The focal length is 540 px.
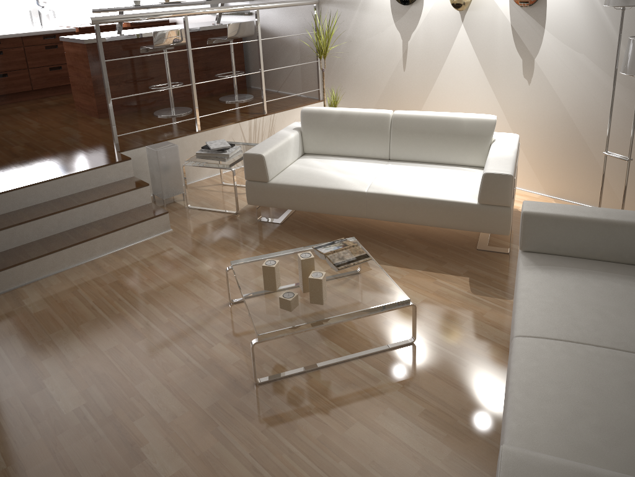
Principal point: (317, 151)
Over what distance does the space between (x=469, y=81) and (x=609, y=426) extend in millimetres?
3219

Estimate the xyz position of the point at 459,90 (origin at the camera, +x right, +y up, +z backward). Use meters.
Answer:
(1.19, 0.51, -4.57)

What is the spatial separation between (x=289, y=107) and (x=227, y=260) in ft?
7.89

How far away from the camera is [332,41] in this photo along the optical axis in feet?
18.1

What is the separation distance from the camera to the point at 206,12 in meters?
4.67

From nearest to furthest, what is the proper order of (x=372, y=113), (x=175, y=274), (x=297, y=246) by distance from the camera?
(x=175, y=274), (x=297, y=246), (x=372, y=113)

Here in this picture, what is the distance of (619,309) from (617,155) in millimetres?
1407

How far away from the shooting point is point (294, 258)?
296cm

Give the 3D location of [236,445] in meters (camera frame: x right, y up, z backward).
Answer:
(-0.31, -1.13, -2.09)

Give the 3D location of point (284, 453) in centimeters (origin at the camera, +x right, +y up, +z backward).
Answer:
(-12, -114, -205)

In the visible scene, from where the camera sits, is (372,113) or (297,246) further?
(372,113)

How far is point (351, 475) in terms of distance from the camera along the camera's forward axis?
76.4 inches

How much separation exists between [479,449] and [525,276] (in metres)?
0.76

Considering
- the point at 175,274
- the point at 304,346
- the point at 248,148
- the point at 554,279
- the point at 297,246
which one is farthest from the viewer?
the point at 248,148

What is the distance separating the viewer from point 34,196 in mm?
3738

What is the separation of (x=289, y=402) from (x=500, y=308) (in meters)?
1.24

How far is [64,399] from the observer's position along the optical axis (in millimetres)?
2369

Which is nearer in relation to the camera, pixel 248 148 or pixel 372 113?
pixel 372 113

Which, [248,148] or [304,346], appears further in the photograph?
[248,148]

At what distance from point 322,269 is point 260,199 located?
1.10 m

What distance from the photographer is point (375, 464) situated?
1981mm

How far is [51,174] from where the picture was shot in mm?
3890

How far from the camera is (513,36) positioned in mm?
4107
